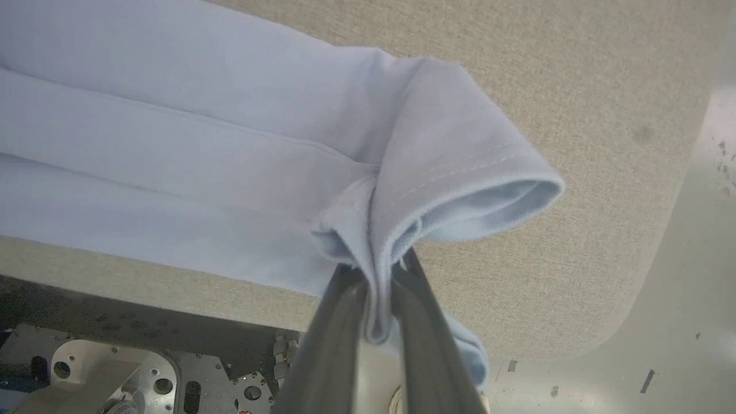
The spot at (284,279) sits 0.193 m from the camera.
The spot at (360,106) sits 0.169 m from the camera.
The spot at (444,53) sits 0.180 m from the camera.
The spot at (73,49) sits 0.146 m from the camera.
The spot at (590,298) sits 0.242 m from the camera.
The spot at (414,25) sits 0.174 m from the camera.
